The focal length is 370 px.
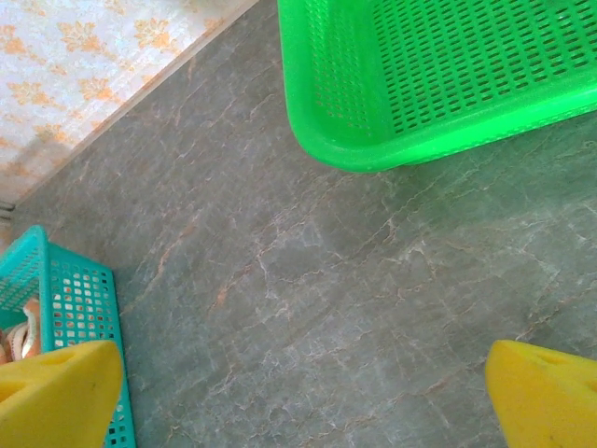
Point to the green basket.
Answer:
[373,140]

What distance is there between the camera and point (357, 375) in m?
0.291

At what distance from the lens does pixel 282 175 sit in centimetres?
37.7

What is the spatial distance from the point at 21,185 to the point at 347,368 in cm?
77.9

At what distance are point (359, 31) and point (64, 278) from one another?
42.9cm

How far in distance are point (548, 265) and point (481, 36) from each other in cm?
18.4

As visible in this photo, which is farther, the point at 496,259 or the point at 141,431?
the point at 141,431

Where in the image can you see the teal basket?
(85, 299)

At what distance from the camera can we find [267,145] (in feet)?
1.304

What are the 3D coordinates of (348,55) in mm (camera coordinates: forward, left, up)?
(324, -41, 148)

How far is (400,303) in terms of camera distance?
0.935 ft

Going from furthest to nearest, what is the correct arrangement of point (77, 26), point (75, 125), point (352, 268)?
point (75, 125), point (77, 26), point (352, 268)

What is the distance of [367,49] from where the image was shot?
1.116 feet

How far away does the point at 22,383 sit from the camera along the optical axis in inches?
2.76

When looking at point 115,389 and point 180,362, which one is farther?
point 180,362

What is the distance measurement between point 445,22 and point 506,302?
0.233 meters

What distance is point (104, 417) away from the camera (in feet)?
0.284

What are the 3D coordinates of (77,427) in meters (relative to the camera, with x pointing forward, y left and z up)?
(0.077, 0.048, -0.044)

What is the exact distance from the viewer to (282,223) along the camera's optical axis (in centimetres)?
36.4
